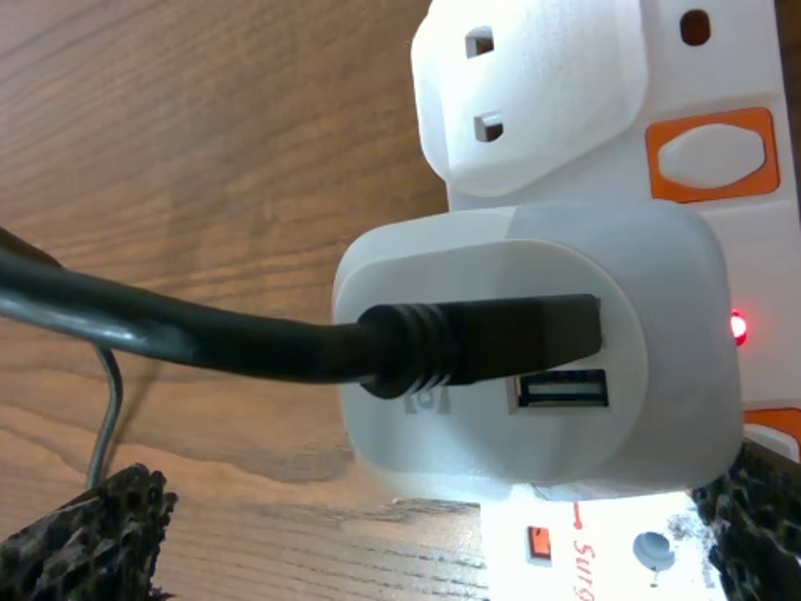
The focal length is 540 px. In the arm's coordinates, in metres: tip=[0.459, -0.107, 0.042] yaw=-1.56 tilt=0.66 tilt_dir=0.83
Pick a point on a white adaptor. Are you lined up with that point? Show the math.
White adaptor: at (613, 426)
Where the gripper would land, going straight down: (409, 496)
Error right in the picture ≈ 0.034 m
Error up in the picture ≈ 0.018 m
Picture right, in the arm's axes = (cos(yaw), sin(yaw)) = (cos(-1.56), sin(-1.56)) = (0.011, -1.000)
Picture up, in the arm's axes = (-sin(yaw), cos(yaw)) = (1.000, 0.011)
Move = error right · picture right + error up · picture up = 0.034 · (0.011, -1.000) + 0.018 · (1.000, 0.011) = (0.018, -0.034) m
Goal = tip + move = (0.459, -0.107) + (0.018, -0.034) = (0.477, -0.141) m
Length of the move = √(0.018² + (-0.034)²) = 0.038 m
Lined up (within 0.02 m)? 0.038 ≥ 0.02, so no
